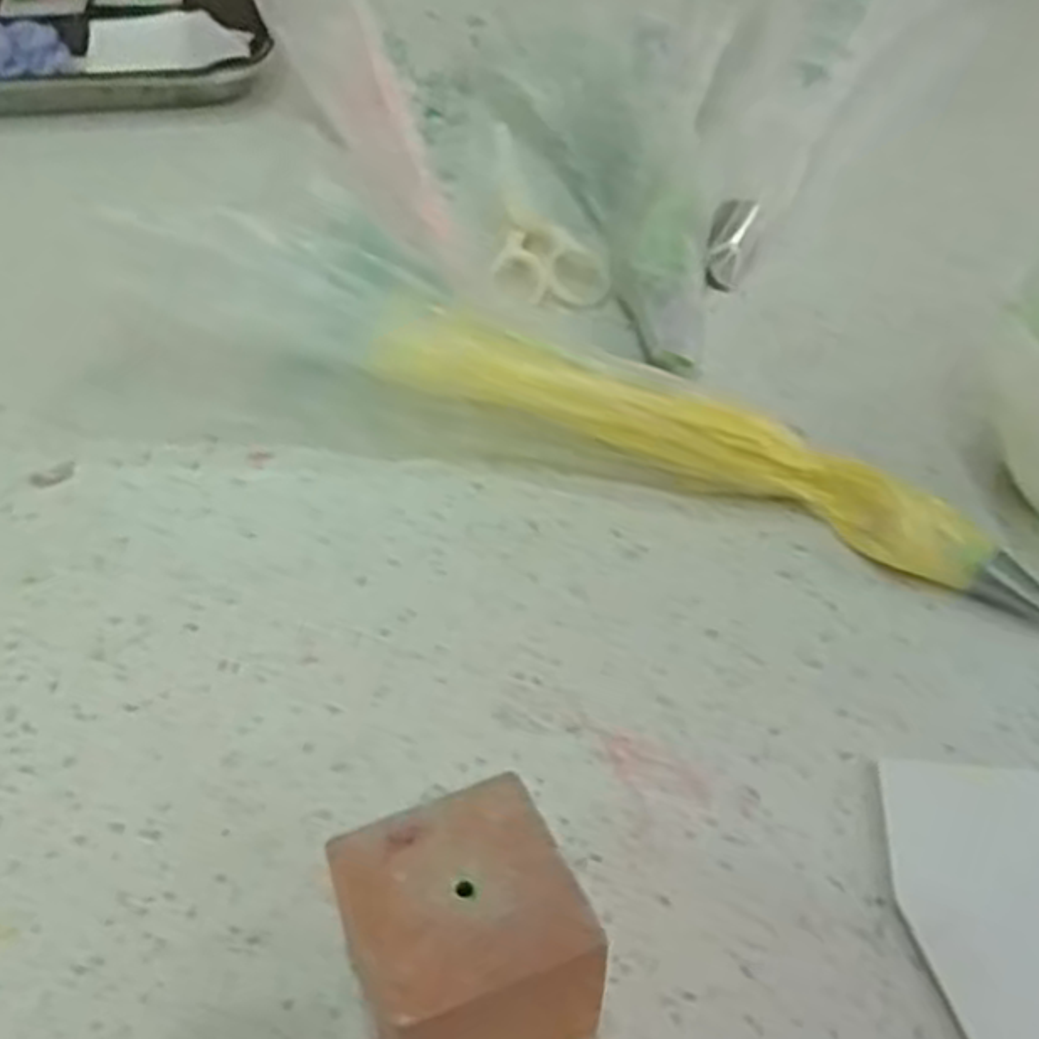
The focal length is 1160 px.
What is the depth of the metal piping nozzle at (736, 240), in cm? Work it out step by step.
Edges: (738, 199), (722, 293)
Real size ≈ 4.3 cm
Size in pixels = √((738 − 722)² + (293 − 199)²) = 95 px
Depth = focal length × real size / size in pixels = 1160 × 4.3 / 95 = 52.5 cm
